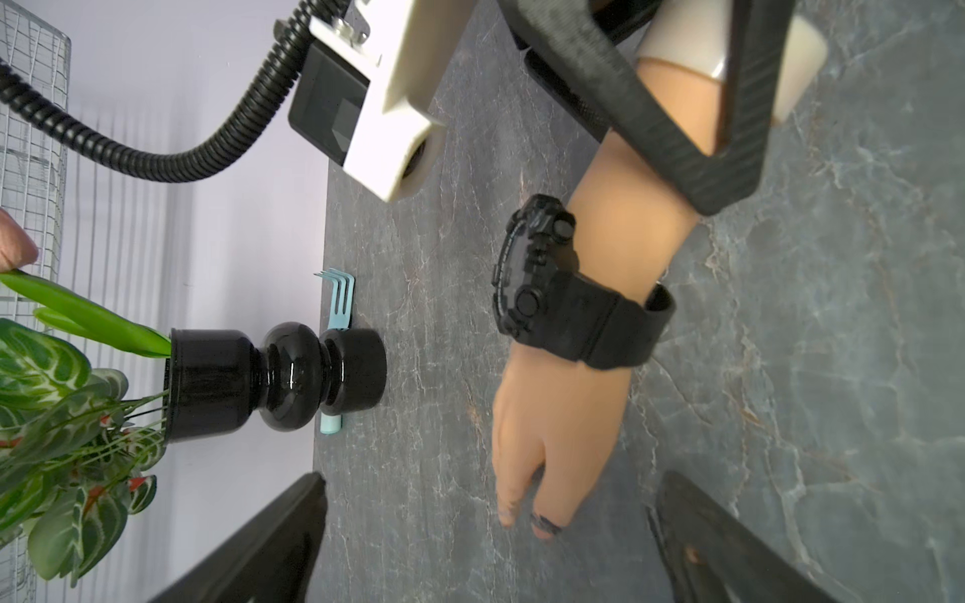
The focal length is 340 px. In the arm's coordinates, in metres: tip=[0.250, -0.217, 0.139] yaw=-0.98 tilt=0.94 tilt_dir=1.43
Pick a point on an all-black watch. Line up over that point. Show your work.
All-black watch: at (543, 281)
Spot straight below the gripper: (577, 448)
Gap right in the image: about 0.009 m, after correcting for the viewing angle (in raw pixels, the point is left of the landing spot)
Gap up in the image: about 0.055 m
Image right, in the arm's axes = (cos(yaw), sin(yaw)) = (cos(-0.98), sin(-0.98)) = (0.557, -0.830)
Image up, in the arm's axes = (-sin(yaw), cos(yaw)) = (0.830, 0.557)
Move = gap right * image right + gap up * image up = 0.009 * (0.557, -0.830) + 0.055 * (0.830, 0.557) = (0.051, 0.023) m
New position = tip + move = (0.250, -0.217) + (0.051, 0.023) = (0.301, -0.194) m
Distance to move = sqrt(0.051^2 + 0.023^2) = 0.056 m
Lined up before the move (within 0.02 m)? 0.056 >= 0.02, so no
